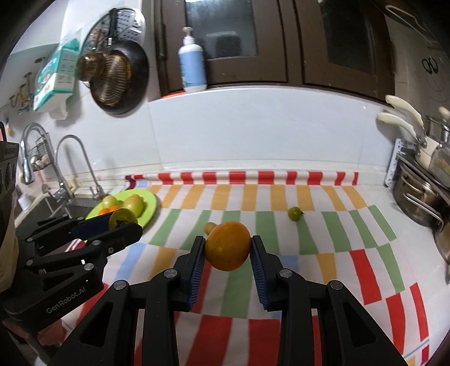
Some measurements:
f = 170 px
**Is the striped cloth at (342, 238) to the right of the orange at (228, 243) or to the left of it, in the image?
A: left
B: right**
B

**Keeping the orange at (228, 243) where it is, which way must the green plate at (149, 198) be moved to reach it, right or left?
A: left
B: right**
B

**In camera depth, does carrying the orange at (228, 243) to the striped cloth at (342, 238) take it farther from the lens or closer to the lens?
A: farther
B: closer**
A

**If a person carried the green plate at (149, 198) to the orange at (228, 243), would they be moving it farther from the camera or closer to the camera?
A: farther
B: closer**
B

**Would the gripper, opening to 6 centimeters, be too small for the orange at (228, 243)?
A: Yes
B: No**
B

